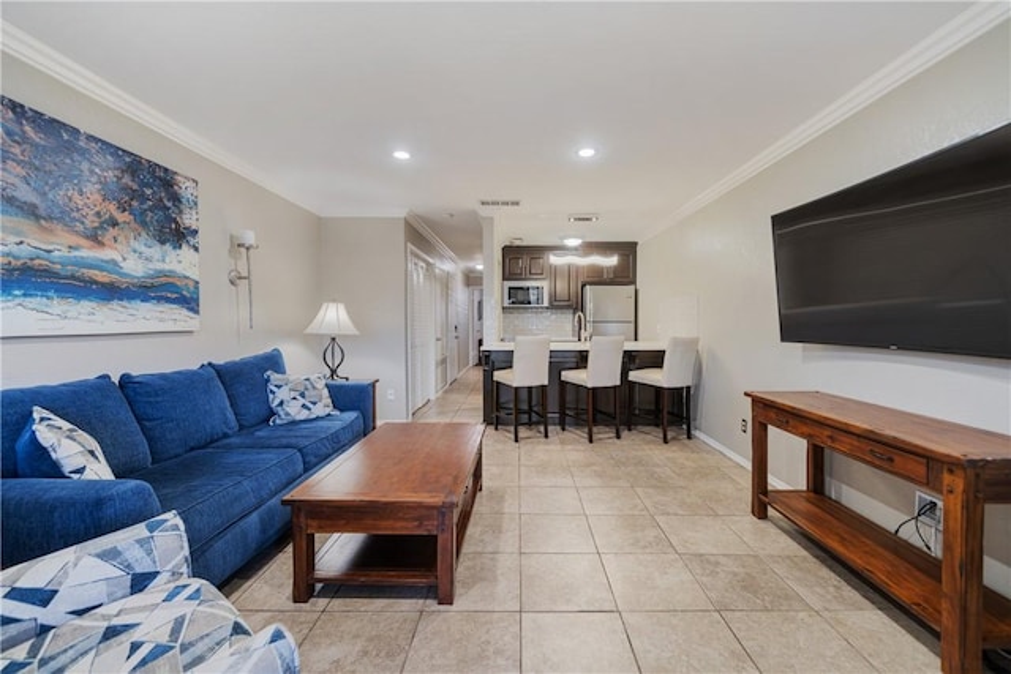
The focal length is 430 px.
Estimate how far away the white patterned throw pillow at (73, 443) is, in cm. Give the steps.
Opposite edges: (37, 406), (95, 479)
True size ≈ 35.0 cm
Size in pixels = √((95 − 37)² + (479 − 406)²) = 93 px
Distance from the camera = focal length × true size ÷ size in pixels = 430 × 35.0 ÷ 93 = 161.8 cm
